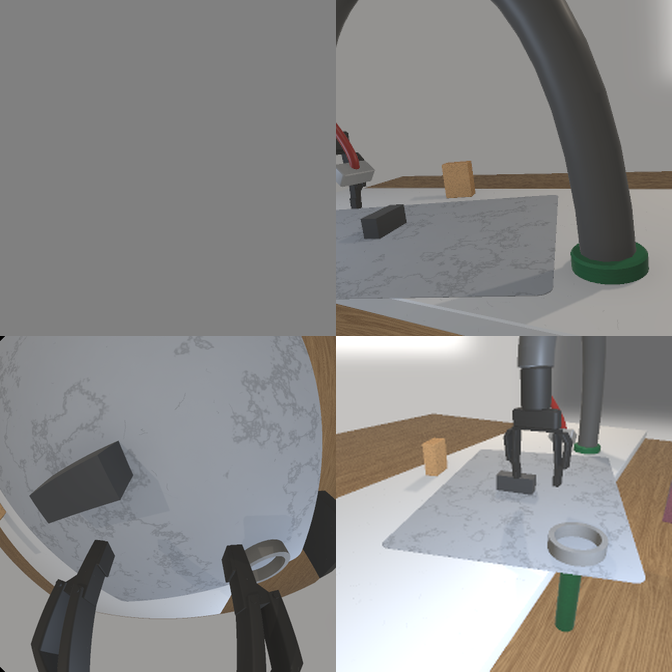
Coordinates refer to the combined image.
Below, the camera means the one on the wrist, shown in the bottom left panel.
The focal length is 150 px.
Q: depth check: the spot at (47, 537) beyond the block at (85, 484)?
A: yes
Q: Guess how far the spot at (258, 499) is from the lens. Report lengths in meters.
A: 0.14
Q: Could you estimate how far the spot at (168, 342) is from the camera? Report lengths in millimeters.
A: 65
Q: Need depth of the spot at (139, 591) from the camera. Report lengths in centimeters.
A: 27
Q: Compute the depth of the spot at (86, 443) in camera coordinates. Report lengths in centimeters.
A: 11
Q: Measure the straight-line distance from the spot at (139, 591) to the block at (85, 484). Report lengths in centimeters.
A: 27
